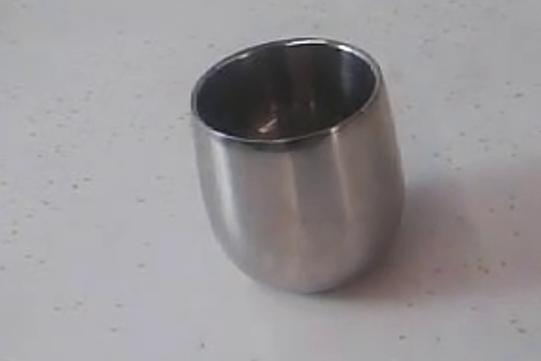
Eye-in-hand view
Q: Looking at the picture, what's the actual width of the steel cup? Use inches.
A: 2.8 inches.
